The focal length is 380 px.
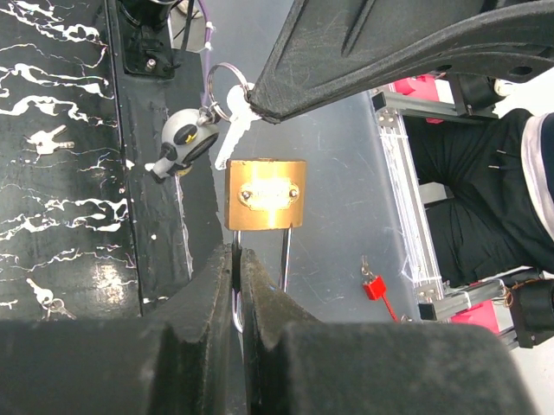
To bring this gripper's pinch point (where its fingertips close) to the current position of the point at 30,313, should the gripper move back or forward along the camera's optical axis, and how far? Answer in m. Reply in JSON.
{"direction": "forward", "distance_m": 0.210}

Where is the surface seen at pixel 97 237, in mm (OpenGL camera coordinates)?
(-208, -34, -413)

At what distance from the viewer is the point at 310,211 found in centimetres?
61.3

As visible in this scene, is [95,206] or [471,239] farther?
[471,239]

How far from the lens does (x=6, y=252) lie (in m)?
0.36

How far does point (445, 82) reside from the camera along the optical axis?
95.3 cm

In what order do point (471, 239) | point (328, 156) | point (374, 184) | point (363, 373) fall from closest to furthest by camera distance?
point (363, 373) < point (328, 156) < point (374, 184) < point (471, 239)

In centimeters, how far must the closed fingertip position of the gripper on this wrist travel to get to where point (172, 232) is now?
34.1

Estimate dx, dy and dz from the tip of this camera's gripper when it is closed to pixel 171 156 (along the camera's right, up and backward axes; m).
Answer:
(-0.029, 0.041, -0.012)

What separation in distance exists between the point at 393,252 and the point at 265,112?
0.63 m

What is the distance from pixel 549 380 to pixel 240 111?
1885 millimetres

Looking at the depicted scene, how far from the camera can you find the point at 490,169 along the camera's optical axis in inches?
38.55

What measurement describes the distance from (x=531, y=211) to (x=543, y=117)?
0.24 m

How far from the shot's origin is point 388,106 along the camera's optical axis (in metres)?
0.77

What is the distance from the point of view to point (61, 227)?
0.39 m

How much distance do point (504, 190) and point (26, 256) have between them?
100.2 centimetres

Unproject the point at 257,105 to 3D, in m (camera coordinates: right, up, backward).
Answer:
(-0.007, 0.036, -0.130)

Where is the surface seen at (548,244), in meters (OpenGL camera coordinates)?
(0.620, -0.085, -0.915)

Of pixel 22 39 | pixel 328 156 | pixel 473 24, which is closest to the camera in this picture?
pixel 473 24

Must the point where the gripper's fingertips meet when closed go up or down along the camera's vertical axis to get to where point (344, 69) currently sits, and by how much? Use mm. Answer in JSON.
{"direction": "up", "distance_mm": 66}

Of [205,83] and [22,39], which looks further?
[205,83]

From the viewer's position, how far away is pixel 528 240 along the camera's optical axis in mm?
925

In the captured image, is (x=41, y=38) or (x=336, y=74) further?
(x=41, y=38)

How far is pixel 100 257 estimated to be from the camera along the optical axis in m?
0.41

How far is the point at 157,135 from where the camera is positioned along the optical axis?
1.599ft

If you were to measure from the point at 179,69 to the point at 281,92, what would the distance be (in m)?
0.45
